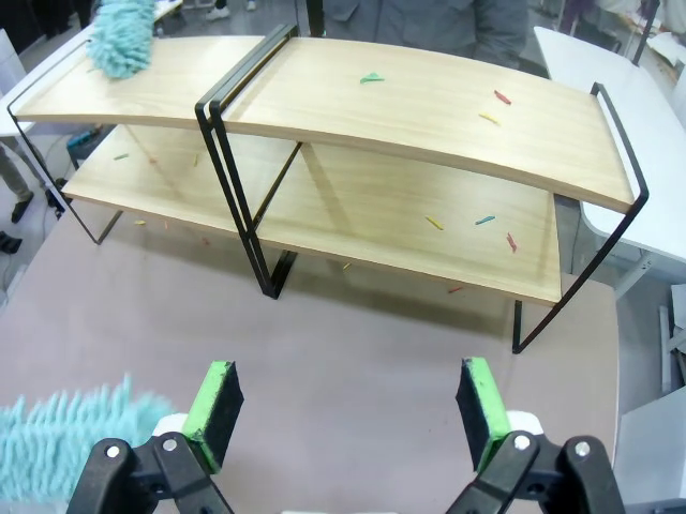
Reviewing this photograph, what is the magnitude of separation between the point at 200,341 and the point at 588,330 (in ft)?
2.124

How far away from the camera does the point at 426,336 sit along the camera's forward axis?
576 mm

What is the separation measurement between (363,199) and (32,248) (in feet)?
6.132

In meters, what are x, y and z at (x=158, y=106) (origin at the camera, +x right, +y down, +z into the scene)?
(-0.201, -0.172, 0.362)

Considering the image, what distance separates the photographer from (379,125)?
1.061 feet

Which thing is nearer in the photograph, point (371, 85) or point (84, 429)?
point (84, 429)

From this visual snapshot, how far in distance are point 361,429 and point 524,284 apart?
0.955ft

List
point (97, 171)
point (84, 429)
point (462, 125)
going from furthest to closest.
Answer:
point (97, 171) → point (462, 125) → point (84, 429)

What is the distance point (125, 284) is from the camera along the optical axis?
0.637 meters

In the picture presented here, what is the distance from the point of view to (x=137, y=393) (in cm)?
52.9

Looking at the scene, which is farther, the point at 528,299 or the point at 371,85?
the point at 528,299

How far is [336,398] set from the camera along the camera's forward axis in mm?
529

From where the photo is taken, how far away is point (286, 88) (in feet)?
1.181

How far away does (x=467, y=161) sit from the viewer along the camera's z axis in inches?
11.98

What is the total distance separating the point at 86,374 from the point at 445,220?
62.6 centimetres

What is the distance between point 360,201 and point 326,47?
0.677 ft

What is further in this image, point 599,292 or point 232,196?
point 599,292

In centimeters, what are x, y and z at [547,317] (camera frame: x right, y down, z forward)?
(26.1, 6.7, 44.6)

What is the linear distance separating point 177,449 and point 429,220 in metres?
0.449

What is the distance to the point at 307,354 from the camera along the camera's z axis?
22.28 inches

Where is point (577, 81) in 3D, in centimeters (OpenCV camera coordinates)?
(79.5, -62.2, 104.2)

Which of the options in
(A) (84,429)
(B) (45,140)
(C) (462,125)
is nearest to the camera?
(A) (84,429)

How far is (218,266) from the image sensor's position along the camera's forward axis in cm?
65.5
